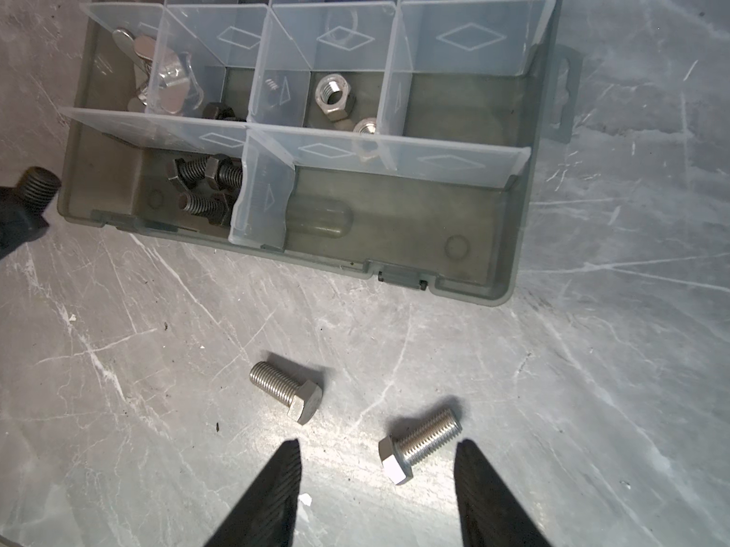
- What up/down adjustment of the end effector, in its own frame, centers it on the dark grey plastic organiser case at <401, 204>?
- 3.2cm up
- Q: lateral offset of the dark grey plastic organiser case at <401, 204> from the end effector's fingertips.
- 1.9cm right
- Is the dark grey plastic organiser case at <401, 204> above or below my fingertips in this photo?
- Above
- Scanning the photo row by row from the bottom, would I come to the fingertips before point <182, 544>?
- No
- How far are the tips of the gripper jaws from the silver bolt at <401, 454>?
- About 10.8cm
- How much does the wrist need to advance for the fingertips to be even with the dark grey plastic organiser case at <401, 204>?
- About 14.6cm
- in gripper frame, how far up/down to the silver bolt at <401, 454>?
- 8.6cm down
